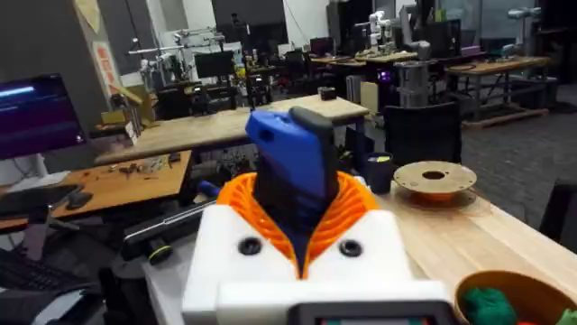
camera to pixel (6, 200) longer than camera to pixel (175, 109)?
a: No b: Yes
a
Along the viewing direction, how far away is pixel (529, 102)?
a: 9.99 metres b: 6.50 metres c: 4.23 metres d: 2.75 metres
c
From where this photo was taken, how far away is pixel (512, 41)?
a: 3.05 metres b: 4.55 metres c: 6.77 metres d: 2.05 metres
b
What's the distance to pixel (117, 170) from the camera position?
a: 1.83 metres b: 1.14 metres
a
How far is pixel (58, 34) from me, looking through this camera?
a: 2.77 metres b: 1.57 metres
a
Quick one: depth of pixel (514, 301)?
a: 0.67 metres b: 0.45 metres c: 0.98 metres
b
